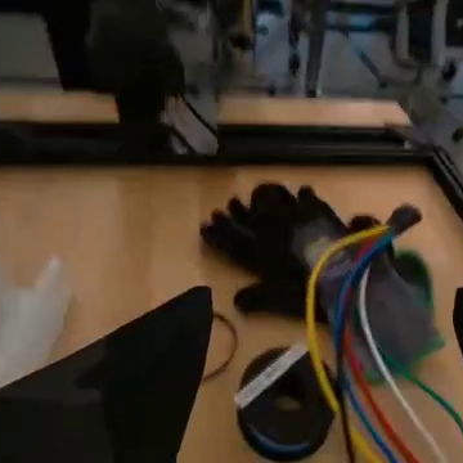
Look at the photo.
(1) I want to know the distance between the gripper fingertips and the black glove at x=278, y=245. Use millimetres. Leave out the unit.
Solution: 290
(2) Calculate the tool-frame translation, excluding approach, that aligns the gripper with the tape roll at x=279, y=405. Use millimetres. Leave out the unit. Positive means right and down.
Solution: (-20, 159)
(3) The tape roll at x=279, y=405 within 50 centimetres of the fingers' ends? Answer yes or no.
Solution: Yes
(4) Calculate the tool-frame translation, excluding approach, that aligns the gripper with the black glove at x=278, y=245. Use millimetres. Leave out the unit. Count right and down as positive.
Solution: (-25, 95)
